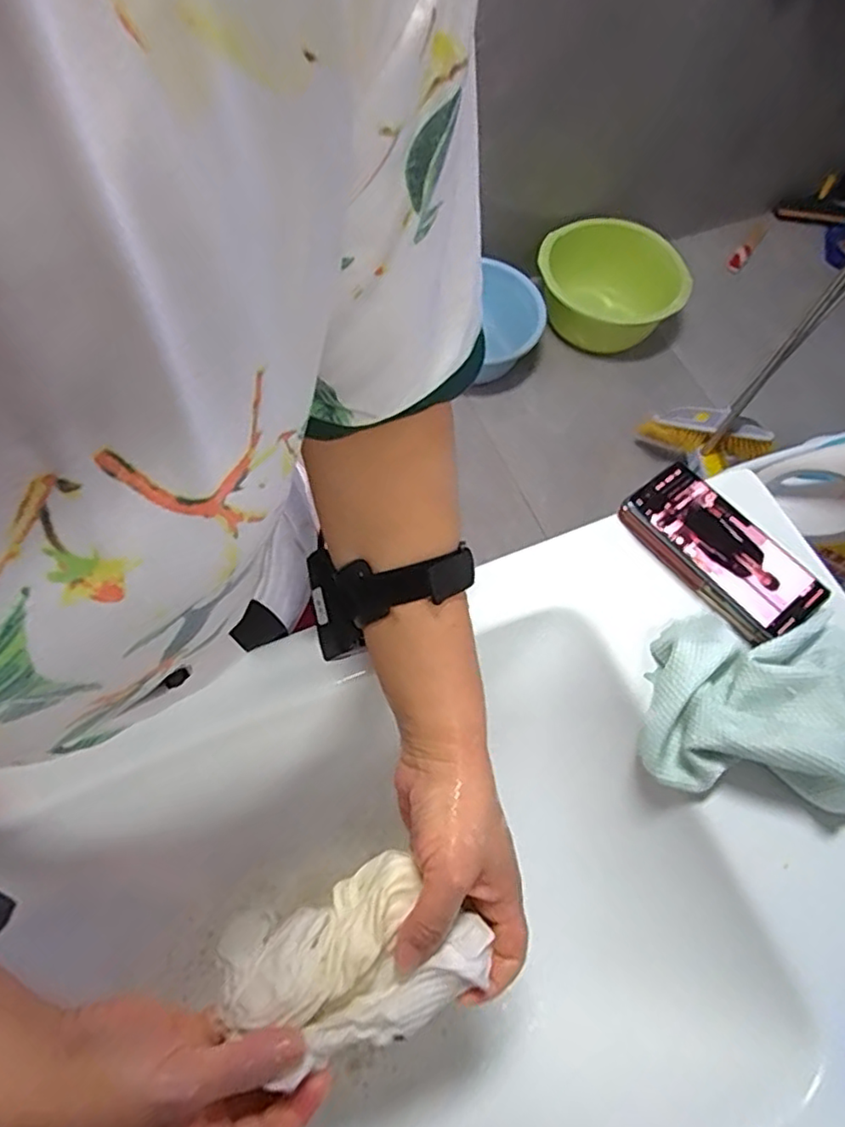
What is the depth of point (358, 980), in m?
0.326
